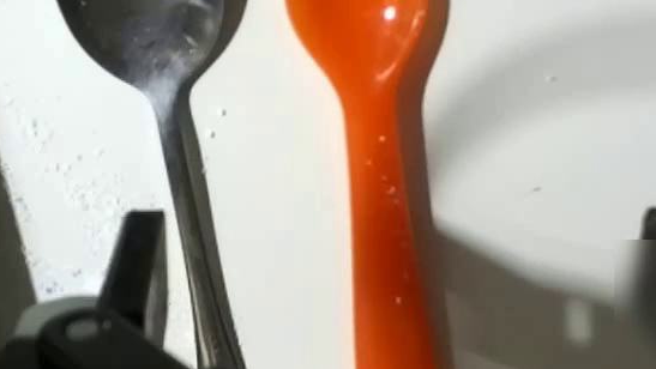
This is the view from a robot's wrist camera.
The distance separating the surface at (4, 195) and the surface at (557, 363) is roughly 6.2 inches.
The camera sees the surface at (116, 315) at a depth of 4.6 inches.
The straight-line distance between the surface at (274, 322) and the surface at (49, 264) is 2.5 inches.
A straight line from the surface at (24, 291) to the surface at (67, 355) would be 5.4 inches long.
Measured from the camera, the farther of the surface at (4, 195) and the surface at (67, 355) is the surface at (4, 195).
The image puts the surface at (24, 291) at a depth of 9.3 inches.
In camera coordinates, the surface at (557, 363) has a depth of 9.9 inches.
